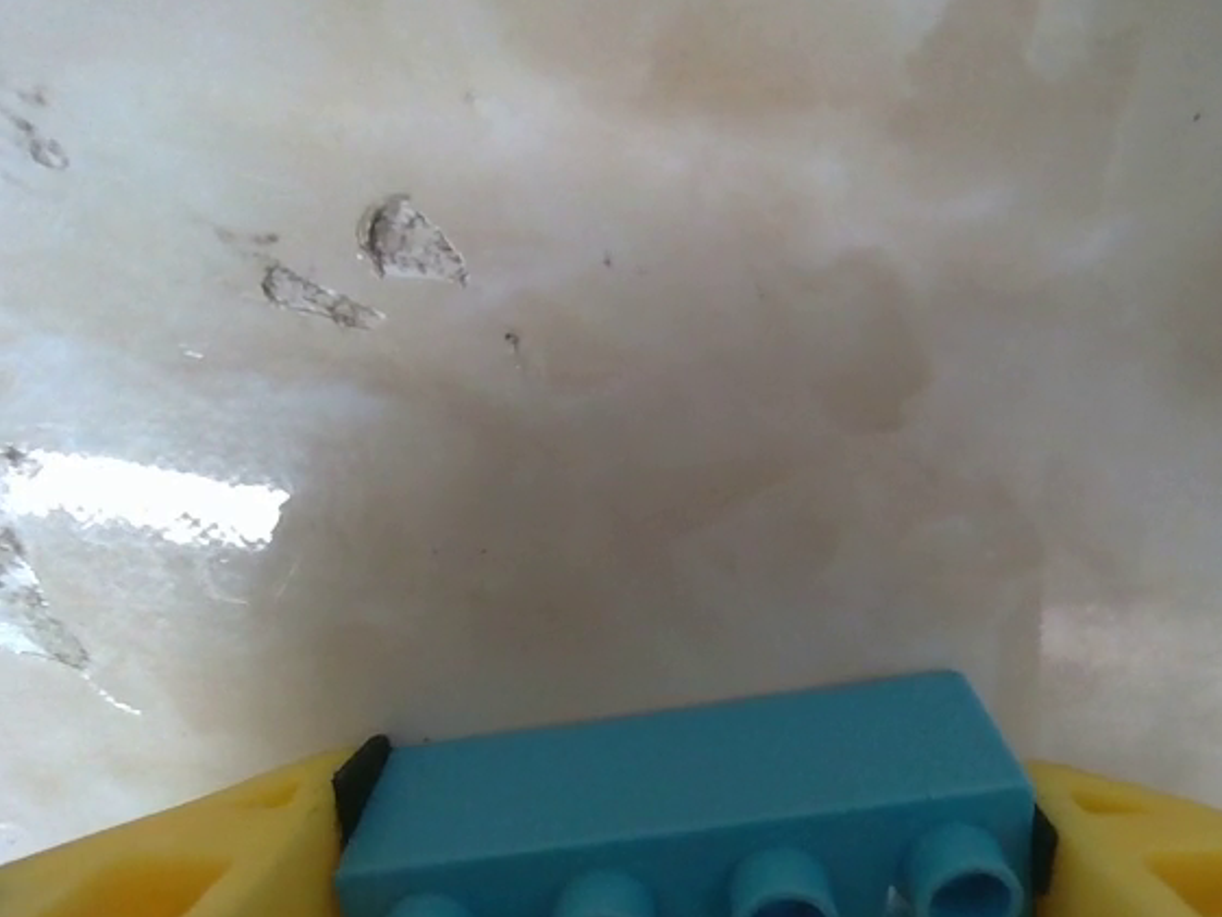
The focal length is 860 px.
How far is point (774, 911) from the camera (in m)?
0.076
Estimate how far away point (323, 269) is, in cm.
7.8
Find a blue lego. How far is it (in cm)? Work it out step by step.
Pixel: (822, 839)
Edge pixels: (356, 832), (1029, 832)
Size in the image = 1029 - 356 = 673 px
Real size ~ 6.2 cm
Depth = focal length * real size / size in the image = 860 * 6.2 / 673 = 7.9 cm
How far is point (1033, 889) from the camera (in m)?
0.082
